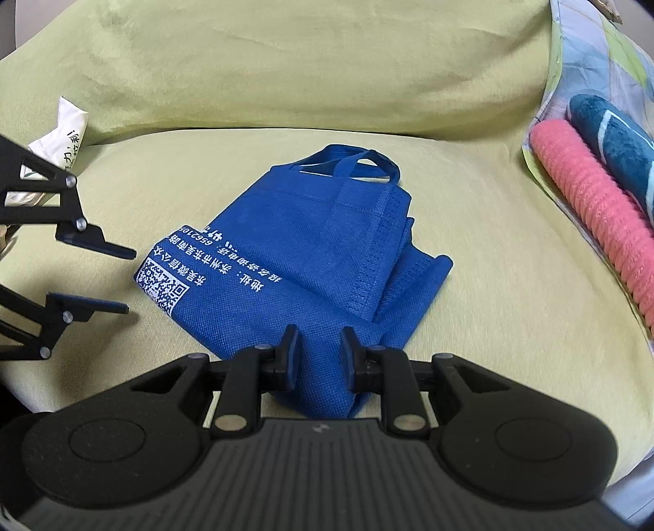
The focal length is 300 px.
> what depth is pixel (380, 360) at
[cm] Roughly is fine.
Depth: 9 centimetres.
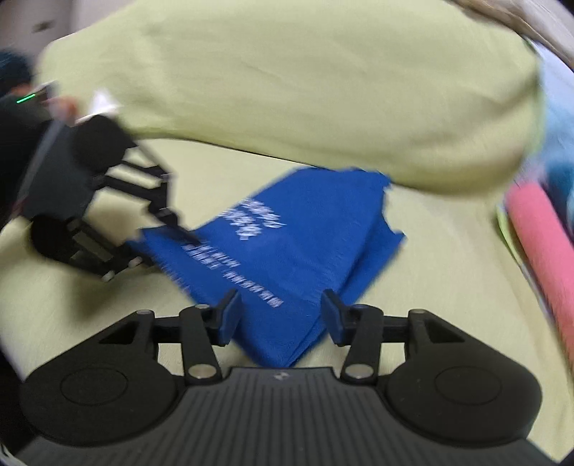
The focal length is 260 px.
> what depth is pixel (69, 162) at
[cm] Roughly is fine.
Depth: 13 centimetres.
